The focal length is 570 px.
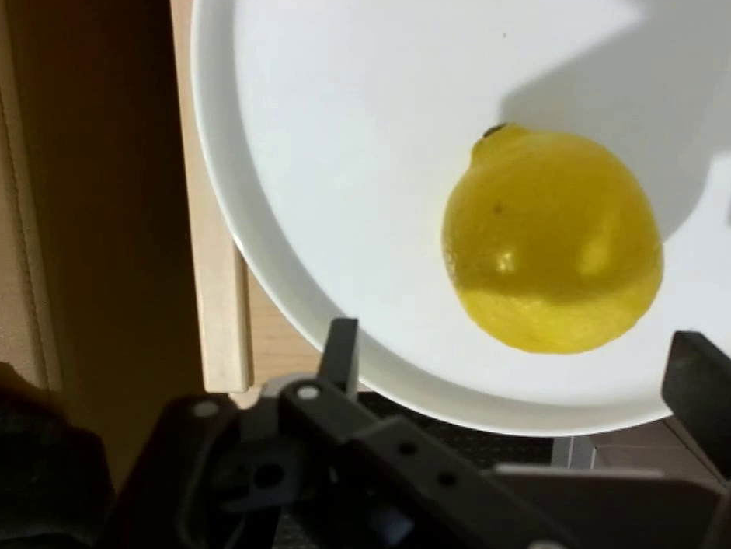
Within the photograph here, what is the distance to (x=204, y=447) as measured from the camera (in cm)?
9.8

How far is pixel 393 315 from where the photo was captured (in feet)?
0.72

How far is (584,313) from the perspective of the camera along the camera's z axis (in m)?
0.15

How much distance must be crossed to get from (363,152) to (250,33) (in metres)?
0.05

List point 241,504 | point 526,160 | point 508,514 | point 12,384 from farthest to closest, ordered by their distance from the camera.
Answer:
point 12,384 → point 526,160 → point 241,504 → point 508,514

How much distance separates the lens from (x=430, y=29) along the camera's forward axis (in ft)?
0.62

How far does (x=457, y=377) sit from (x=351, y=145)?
100mm

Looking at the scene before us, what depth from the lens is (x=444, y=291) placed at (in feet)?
0.71

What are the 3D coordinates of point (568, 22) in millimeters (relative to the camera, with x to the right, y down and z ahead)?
(68, -85, 188)

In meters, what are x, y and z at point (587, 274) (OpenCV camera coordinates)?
(0.060, 0.000, 0.150)

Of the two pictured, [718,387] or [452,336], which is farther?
[452,336]

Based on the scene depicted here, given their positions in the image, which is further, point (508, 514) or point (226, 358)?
point (226, 358)

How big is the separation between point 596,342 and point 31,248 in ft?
0.79

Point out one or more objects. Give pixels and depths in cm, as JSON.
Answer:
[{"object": "bare plate", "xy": [353, 152], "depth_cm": 20.2}, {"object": "lemon", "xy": [552, 245], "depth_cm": 15.0}]

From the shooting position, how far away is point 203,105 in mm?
191

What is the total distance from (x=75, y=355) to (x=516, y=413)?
0.689 feet

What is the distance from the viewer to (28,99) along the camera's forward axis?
0.26m

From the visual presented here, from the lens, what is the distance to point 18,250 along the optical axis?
0.26m
